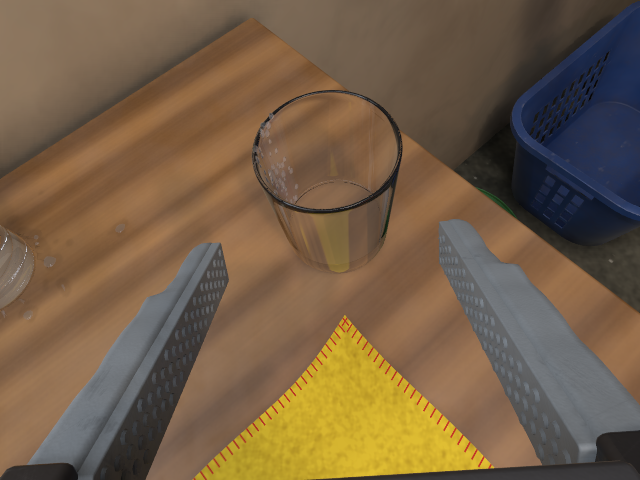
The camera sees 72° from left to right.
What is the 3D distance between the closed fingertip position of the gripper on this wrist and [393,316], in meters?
0.130

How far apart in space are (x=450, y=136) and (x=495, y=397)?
85.9cm

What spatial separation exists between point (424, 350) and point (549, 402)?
0.195 m

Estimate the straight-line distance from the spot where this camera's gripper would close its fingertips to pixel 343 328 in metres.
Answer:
0.124

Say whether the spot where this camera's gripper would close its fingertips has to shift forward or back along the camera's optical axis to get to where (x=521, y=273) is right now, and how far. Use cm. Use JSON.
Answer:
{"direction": "back", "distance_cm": 4.7}

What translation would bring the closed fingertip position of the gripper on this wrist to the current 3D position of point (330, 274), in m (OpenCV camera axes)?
(0.003, 0.019, 0.131)

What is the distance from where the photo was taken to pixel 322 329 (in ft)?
0.929

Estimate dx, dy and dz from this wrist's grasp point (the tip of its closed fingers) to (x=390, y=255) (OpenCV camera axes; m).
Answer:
(0.044, 0.006, 0.133)

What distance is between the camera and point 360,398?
26.1cm

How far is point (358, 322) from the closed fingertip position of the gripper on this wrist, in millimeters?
126

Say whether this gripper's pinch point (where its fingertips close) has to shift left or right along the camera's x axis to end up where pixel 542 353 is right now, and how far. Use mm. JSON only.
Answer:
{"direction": "right", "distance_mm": 42}

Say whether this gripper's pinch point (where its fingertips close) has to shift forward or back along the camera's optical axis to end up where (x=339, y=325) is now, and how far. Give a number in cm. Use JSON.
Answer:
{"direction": "forward", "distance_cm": 11.3}

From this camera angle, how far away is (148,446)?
0.097m

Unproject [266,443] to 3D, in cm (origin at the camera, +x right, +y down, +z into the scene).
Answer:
(-3.1, 11.8, 25.5)

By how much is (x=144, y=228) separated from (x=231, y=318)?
102 millimetres

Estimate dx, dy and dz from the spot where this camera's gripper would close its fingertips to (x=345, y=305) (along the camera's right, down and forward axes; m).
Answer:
(0.013, 0.038, 0.120)

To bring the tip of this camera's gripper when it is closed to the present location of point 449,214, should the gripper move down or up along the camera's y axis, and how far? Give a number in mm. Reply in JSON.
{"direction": "up", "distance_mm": 22}

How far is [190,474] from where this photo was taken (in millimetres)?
253

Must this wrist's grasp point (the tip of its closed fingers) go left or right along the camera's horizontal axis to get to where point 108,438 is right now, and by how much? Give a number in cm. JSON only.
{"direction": "left", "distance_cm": 4.4}

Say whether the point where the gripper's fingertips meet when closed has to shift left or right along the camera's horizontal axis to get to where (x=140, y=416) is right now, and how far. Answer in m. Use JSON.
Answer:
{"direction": "left", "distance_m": 0.042}
